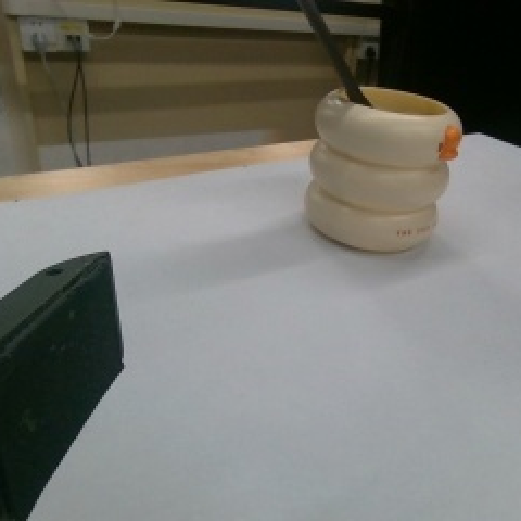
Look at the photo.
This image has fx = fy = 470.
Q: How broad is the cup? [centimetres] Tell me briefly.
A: Approximately 9.5 cm.
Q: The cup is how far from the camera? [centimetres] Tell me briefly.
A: Estimated at 30.0 cm.
